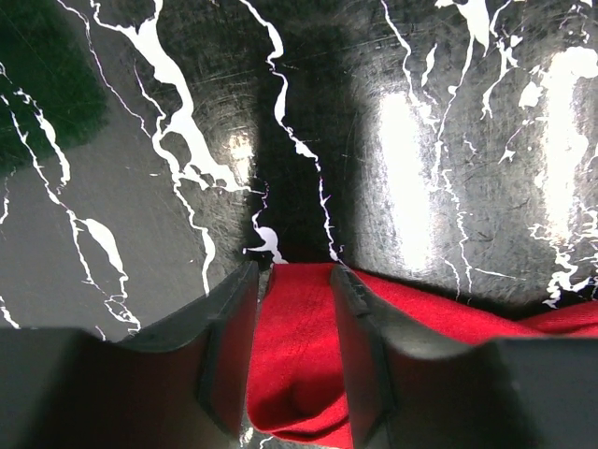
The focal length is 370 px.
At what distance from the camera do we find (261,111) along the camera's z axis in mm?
127

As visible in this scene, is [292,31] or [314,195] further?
[314,195]

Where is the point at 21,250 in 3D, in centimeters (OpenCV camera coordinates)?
(-12.2, 1.0, 15.8)

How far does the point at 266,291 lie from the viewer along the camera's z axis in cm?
15.0

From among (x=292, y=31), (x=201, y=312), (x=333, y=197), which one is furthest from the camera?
(x=333, y=197)

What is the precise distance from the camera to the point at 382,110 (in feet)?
0.41

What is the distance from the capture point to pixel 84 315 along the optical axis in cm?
17.1

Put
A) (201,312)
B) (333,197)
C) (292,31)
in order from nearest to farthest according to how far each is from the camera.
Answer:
(201,312) → (292,31) → (333,197)

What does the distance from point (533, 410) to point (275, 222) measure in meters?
0.12

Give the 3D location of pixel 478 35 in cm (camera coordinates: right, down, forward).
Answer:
(5.6, -6.1, 11.3)

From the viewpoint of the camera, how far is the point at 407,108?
0.406 ft

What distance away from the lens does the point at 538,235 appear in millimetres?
140

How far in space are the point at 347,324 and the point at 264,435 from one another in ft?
0.42

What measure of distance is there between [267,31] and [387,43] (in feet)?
0.13

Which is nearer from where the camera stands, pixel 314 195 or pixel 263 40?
pixel 263 40

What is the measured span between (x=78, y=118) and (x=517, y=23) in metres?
0.15

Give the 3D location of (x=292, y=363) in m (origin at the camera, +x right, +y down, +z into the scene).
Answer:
(-0.003, 0.062, 0.167)

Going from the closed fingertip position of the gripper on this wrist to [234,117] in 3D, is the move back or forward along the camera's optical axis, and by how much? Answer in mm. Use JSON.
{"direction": "back", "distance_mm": 21}

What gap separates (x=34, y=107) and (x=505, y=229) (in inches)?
7.17

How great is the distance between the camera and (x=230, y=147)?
13.3cm

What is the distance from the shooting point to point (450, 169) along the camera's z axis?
13.2 centimetres

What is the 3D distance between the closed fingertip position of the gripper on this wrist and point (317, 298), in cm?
1.4

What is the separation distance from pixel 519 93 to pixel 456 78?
0.02 m

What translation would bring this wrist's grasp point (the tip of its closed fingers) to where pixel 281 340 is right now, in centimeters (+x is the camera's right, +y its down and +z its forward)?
(-0.6, 2.9, 0.9)

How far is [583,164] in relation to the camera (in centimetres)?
12.8

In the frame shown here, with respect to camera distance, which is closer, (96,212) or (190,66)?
(190,66)

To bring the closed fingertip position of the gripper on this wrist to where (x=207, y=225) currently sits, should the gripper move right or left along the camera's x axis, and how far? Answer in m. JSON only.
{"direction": "left", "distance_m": 0.035}
